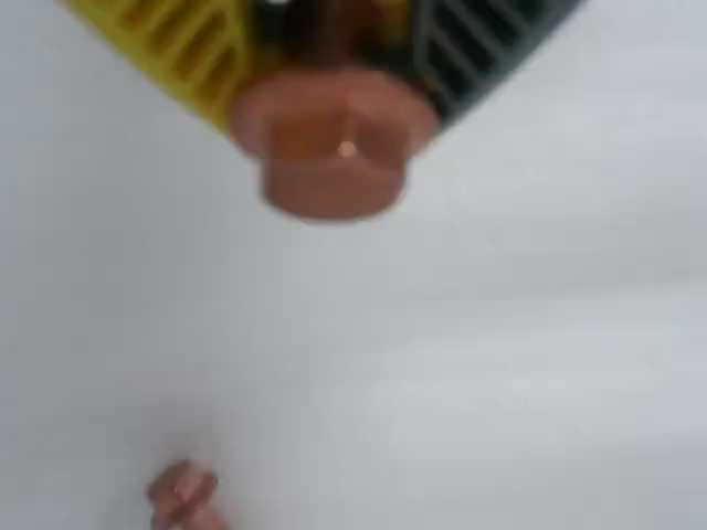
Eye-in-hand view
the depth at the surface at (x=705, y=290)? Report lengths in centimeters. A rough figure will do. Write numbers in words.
twenty-five centimetres

